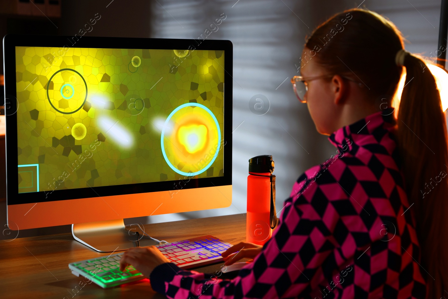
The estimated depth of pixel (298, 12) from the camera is 240.2 centimetres.
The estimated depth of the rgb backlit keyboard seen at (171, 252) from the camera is 171.8 centimetres.
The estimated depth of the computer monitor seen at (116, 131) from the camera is 180.8 centimetres.
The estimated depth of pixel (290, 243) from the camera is 134.0 centimetres.
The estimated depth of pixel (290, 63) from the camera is 245.1 centimetres.
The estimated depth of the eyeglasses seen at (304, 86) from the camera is 150.6 centimetres.
